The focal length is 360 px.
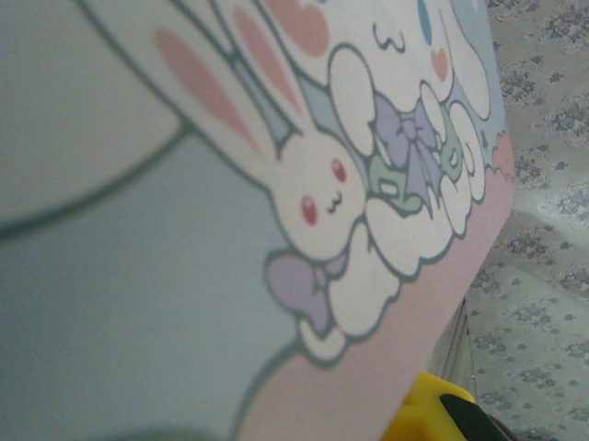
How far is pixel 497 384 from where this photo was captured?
62.4cm

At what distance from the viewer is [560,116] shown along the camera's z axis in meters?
0.47

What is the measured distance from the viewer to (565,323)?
0.54m

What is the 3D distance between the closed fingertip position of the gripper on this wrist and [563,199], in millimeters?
550

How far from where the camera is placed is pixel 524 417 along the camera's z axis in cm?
61.6

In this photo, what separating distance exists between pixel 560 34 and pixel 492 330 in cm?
44.4

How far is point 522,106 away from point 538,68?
4.9 centimetres

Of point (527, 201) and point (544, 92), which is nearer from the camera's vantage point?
point (544, 92)

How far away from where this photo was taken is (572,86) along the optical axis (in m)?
0.46

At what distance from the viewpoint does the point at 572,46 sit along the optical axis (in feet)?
1.46

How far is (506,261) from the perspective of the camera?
0.56m

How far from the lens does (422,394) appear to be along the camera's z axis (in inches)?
2.44

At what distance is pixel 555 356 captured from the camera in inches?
22.17

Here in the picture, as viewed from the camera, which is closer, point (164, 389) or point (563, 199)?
point (164, 389)

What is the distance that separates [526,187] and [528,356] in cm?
28.3

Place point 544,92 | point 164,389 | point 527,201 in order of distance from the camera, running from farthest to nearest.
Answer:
point 527,201, point 544,92, point 164,389

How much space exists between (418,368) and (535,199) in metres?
0.55

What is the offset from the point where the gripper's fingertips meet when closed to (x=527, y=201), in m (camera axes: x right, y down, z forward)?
(0.331, -0.063, 0.427)

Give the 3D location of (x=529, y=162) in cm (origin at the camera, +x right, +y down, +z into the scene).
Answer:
(32.5, -8.3, 50.4)

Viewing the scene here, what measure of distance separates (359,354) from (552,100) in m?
0.56

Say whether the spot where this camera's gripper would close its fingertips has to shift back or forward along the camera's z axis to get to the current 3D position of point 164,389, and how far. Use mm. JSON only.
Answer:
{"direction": "back", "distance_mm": 54}

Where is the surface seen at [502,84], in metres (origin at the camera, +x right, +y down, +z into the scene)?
(0.280, -0.189, 0.493)

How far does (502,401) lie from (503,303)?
0.19 m

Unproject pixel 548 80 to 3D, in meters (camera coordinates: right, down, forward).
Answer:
(0.326, -0.184, 0.466)

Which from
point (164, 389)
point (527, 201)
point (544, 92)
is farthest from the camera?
point (527, 201)
